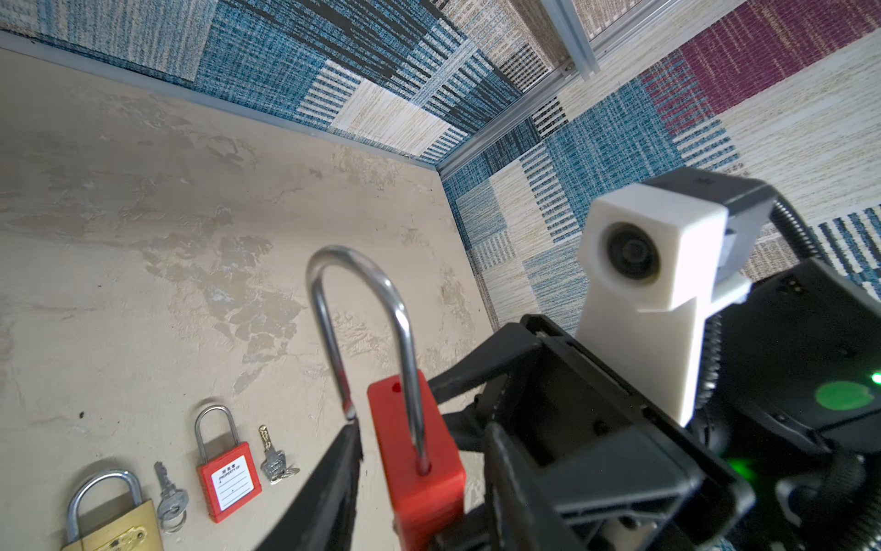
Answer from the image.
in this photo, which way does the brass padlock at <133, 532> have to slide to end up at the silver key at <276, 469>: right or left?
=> right
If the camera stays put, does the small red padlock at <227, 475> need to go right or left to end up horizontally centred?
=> right
